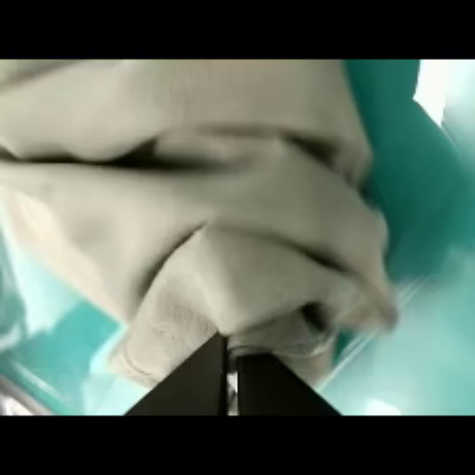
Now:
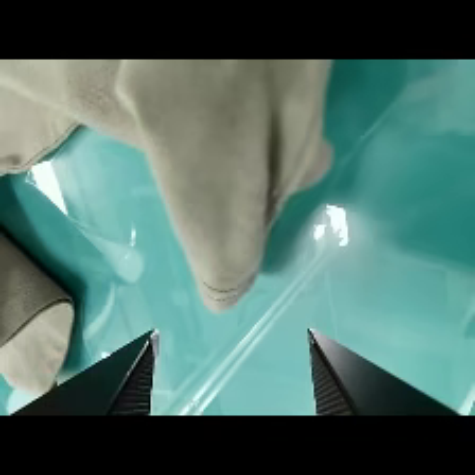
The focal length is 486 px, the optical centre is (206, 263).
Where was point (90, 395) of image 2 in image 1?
on the gripper
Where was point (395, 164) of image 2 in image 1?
out of view
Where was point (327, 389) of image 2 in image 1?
on the gripper
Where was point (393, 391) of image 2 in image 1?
on the gripper
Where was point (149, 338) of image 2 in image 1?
on the gripper
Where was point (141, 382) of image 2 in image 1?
on the gripper
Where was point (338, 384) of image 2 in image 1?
on the gripper
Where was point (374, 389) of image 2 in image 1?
on the gripper
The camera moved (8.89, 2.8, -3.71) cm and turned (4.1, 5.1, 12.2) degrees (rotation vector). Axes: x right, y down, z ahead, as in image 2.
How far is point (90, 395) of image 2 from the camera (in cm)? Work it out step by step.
Same point in image 1: it moves with the camera, so can't triangulate
Depth ≈ 11.7 cm
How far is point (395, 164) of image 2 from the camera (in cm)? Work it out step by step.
Same point in image 1: out of view, so can't triangulate
Depth ≈ 17.5 cm
